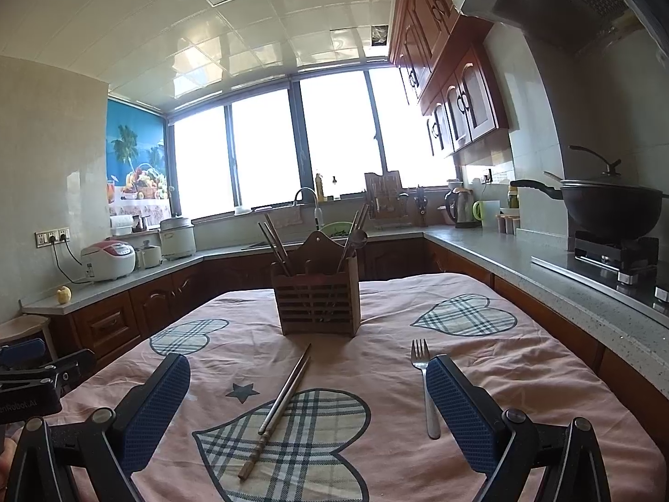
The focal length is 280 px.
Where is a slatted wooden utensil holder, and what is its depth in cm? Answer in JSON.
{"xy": [317, 301], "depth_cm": 49.7}
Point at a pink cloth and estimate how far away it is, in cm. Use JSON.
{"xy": [419, 481], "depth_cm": 17.4}
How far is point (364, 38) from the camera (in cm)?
160.0
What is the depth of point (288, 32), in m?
1.446
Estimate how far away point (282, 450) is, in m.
0.243
